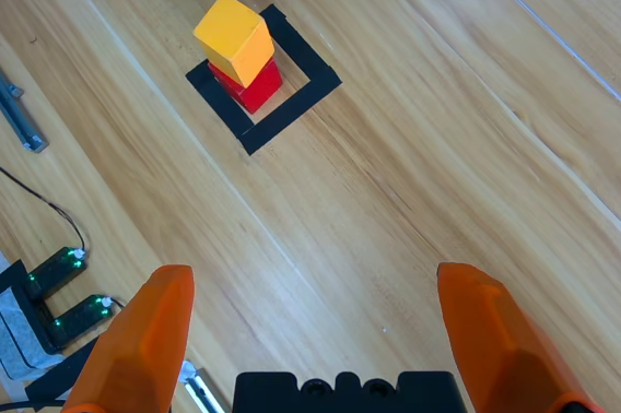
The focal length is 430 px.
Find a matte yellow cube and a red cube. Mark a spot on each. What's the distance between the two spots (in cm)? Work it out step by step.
Matte yellow cube: pixel (232, 35), depth ≈ 30.0 cm
Red cube: pixel (252, 97), depth ≈ 35.8 cm
Gap across the image ≈ 2.4 cm
Depth gap = 35.8 - 30.0 = 5.8 cm
Straight-line distance = √(gap across the image² + depth gap²) = √(2.4² + 5.8²) = 6.3 cm
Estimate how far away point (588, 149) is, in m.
0.333
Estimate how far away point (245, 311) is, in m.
0.361
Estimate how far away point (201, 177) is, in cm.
37.9
